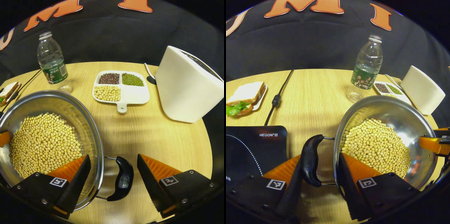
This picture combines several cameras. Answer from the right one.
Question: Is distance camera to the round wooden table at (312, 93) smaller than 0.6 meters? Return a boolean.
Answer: True

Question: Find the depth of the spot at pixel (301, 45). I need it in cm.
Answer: The spot at pixel (301, 45) is at a depth of 32.2 centimeters.

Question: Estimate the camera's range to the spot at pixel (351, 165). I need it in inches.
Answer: The range from the camera to the spot at pixel (351, 165) is 4.0 inches.

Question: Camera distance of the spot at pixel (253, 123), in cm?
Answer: Measured from the camera, the spot at pixel (253, 123) is 17.2 centimeters away.

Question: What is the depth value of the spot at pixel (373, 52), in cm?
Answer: The spot at pixel (373, 52) is at a depth of 17.2 centimeters.

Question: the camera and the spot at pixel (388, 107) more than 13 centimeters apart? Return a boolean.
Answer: True

